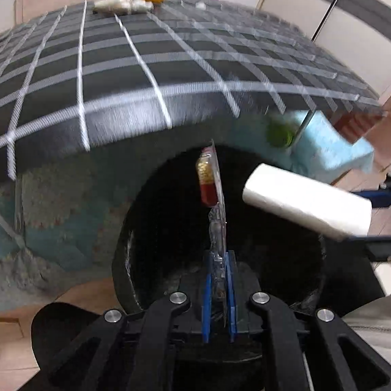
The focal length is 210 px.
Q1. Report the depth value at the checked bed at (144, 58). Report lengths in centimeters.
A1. around 12.6 cm

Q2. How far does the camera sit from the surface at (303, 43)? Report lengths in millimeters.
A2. around 282 mm

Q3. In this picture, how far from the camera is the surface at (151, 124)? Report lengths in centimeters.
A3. around 10.3 cm

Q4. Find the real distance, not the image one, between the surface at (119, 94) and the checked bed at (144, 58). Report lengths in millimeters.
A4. around 48 mm

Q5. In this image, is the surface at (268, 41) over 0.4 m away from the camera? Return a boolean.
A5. false

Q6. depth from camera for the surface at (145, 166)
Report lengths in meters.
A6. around 0.391 m

